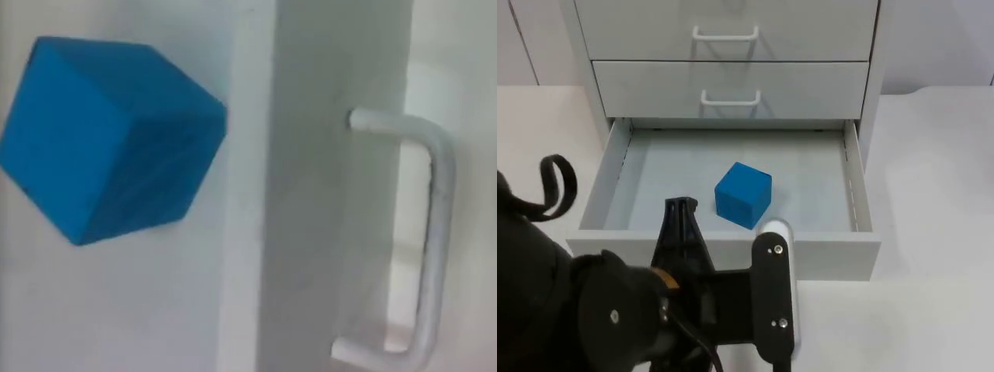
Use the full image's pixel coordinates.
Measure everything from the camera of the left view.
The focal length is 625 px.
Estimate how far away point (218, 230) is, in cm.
23.7
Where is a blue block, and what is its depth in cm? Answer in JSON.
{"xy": [105, 142], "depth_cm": 18.8}
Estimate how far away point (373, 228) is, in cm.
17.9
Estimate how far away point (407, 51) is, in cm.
19.3
